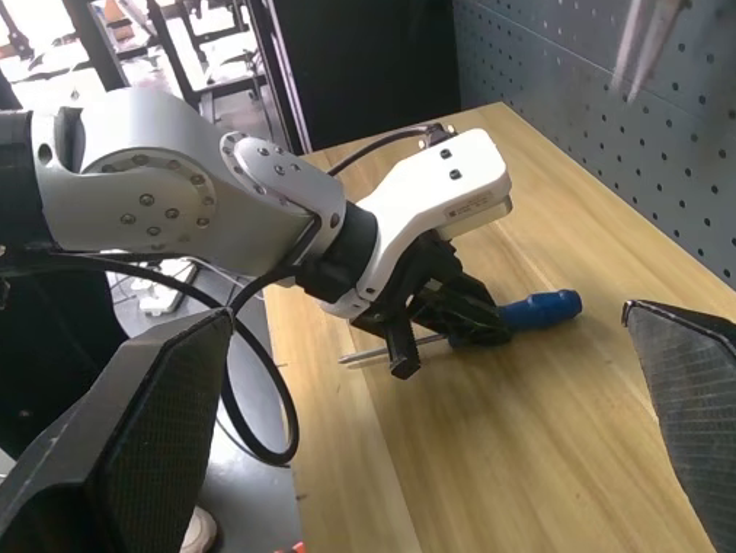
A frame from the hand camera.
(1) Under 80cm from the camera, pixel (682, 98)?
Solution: yes
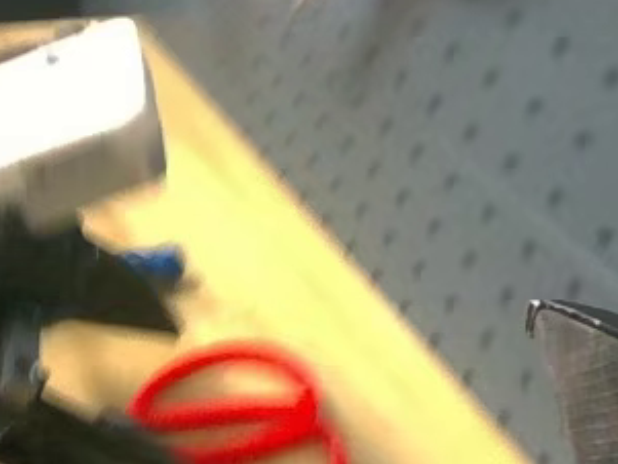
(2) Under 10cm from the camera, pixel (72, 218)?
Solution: no
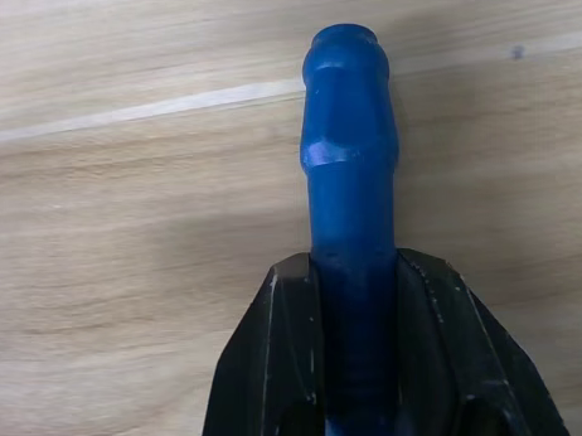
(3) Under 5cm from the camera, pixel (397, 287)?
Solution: no
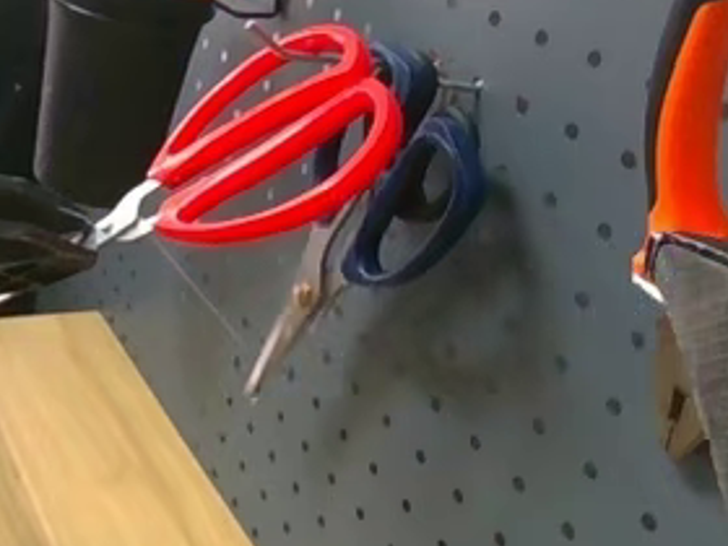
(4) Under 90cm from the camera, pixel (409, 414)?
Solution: yes
